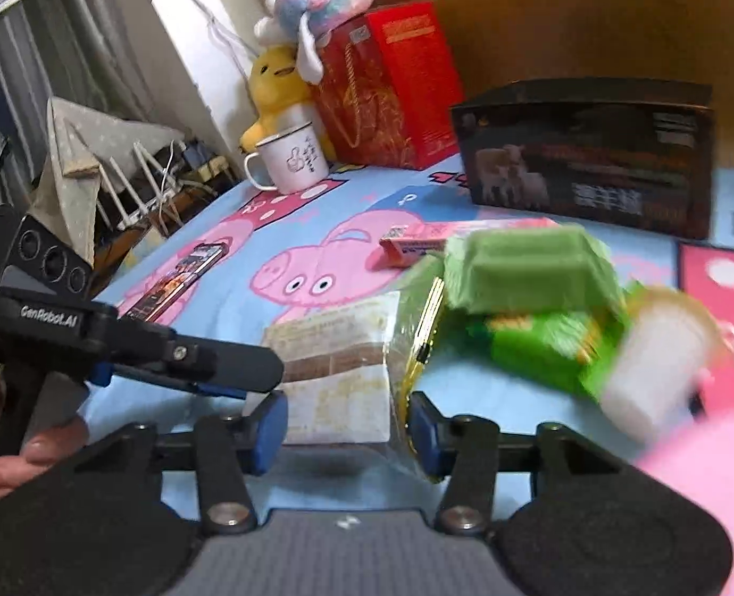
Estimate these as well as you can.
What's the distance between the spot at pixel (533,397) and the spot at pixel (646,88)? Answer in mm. 239
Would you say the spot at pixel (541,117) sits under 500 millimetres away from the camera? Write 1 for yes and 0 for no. 1
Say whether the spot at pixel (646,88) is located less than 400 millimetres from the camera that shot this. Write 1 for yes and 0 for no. 1
